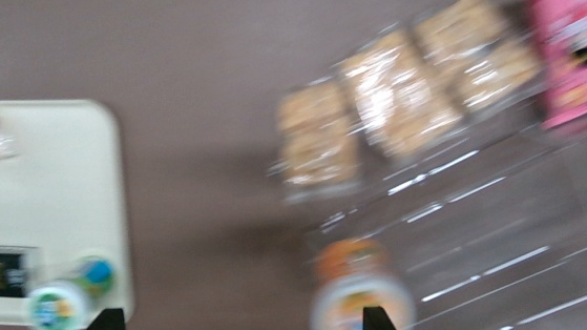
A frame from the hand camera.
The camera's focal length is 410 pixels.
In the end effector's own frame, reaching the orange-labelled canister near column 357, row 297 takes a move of 6.4 cm right, 4.3 cm down and 10.5 cm forward.
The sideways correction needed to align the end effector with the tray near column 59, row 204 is 23.6 cm left.
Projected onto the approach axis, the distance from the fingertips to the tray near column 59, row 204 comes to 30.1 cm.
